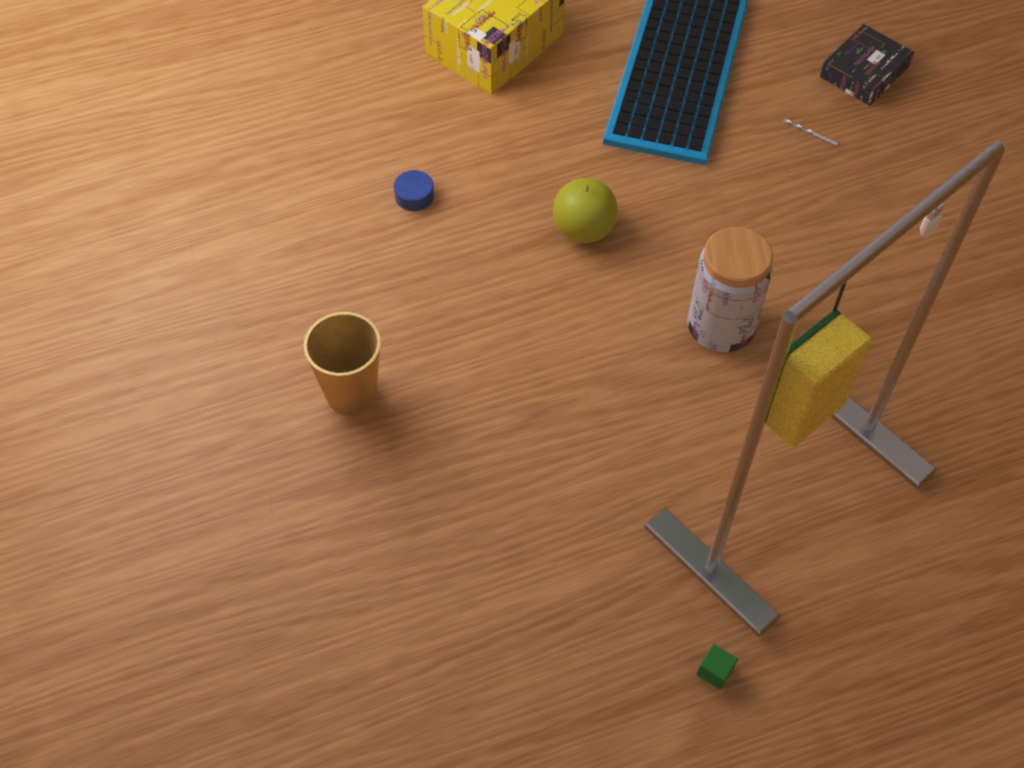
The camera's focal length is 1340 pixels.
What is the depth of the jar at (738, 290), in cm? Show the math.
Real size ≈ 7.4 cm
Edge pixels: (695, 282), (765, 296)
Size in the image = √((765 - 695)² + (296 - 282)²) = 71 px
Depth = focal length · real size / size in the image = 1340 · 7.4 / 71 = 139.7 cm
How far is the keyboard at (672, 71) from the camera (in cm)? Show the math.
Real size ≈ 12.8 cm
Edge pixels: (628, 60), (726, 85)
Size in the image = √((726 - 628)² + (85 - 60)²) = 101 px
Depth = focal length · real size / size in the image = 1340 · 12.8 / 101 = 169.8 cm
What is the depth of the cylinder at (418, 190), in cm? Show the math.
Real size ≈ 4.6 cm
Edge pixels: (394, 190), (433, 190)
Size in the image = 433 - 394 = 39 px
Depth = focal length · real size / size in the image = 1340 · 4.6 / 39 = 158.1 cm
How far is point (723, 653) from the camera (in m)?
1.281
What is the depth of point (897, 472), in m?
1.413
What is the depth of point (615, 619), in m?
1.328
